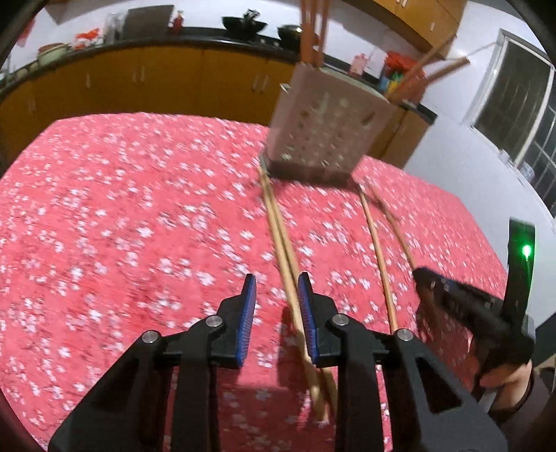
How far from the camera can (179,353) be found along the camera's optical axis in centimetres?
6.3

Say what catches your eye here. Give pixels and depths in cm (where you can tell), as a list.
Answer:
- perforated metal utensil holder (323,129): 22.5 cm
- table (104,209): 15.6 cm
- window (521,115)

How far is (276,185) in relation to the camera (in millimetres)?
257

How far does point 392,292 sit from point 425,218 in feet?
0.769

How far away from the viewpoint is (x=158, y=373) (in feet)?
0.174

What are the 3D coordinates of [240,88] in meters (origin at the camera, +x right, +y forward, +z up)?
(-0.226, 1.103, 0.834)

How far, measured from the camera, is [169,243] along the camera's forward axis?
0.528 feet

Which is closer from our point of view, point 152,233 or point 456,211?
point 152,233

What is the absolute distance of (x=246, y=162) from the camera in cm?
27.0

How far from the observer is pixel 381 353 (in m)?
0.063

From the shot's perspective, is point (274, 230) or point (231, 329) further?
point (274, 230)

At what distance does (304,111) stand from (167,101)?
1274 millimetres

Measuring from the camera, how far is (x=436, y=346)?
160 millimetres

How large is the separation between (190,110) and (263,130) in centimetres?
109.4

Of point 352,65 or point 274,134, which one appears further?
point 352,65

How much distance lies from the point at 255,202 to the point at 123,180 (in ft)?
0.502

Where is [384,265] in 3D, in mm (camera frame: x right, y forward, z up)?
(118, 213, -44)

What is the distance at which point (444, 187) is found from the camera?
1410 mm
